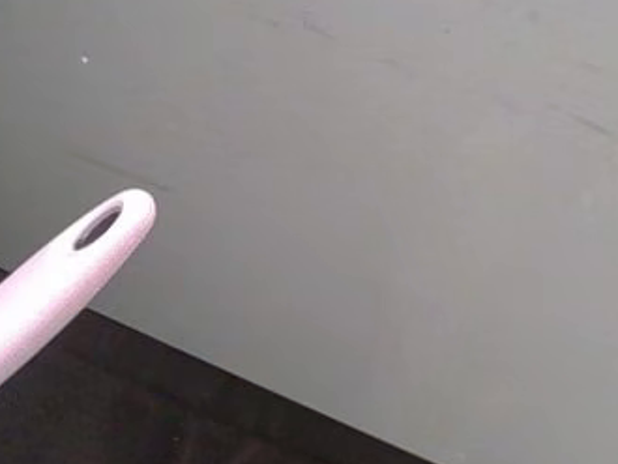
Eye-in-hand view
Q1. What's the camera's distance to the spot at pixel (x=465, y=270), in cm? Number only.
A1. 66.5

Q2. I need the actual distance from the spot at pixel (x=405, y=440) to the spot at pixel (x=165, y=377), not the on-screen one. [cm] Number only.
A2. 44.7

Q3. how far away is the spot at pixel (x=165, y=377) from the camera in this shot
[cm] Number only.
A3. 35.5

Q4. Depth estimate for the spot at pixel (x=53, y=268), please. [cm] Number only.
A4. 12.4

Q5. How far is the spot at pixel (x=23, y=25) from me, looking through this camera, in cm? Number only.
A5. 67.3

